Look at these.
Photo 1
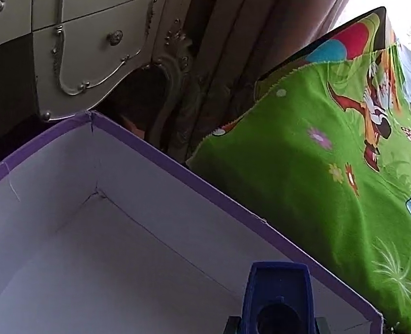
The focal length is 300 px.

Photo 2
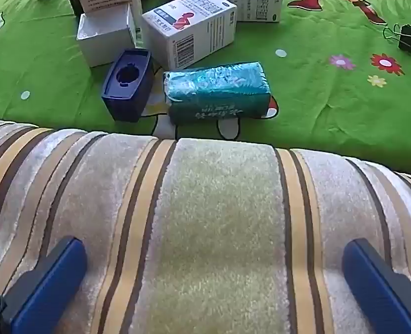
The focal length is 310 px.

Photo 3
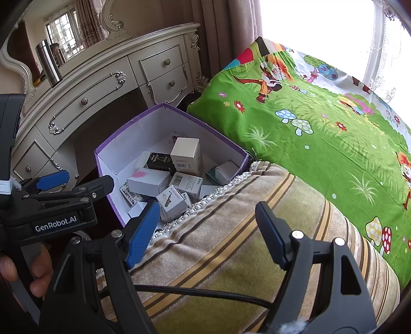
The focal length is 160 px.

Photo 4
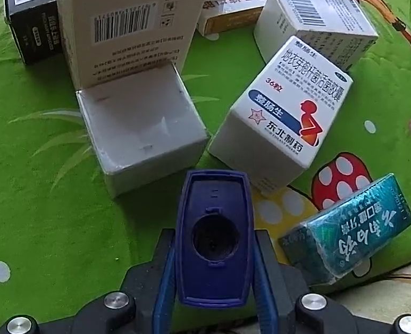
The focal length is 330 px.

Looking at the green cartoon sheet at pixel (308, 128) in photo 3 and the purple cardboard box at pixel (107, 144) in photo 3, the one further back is the purple cardboard box.
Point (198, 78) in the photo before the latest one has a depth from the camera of 75.1 cm.
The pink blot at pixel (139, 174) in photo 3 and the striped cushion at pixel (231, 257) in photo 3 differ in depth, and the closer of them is the striped cushion.
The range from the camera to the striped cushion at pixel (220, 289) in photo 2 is 10.0 cm.
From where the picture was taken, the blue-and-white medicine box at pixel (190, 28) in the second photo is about 20.6 cm away.
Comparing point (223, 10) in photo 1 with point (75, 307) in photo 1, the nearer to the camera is point (75, 307) in photo 1.
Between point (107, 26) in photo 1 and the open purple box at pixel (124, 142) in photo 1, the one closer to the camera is the open purple box at pixel (124, 142) in photo 1.
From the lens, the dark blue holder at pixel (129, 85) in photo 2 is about 20.1 cm away.
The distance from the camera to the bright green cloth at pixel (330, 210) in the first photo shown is 22.3 cm.
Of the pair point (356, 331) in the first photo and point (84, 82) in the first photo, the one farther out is point (84, 82) in the first photo.
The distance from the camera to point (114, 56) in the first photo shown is 51.6 cm.
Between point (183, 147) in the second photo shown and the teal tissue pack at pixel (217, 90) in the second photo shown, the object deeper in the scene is the teal tissue pack at pixel (217, 90) in the second photo shown.
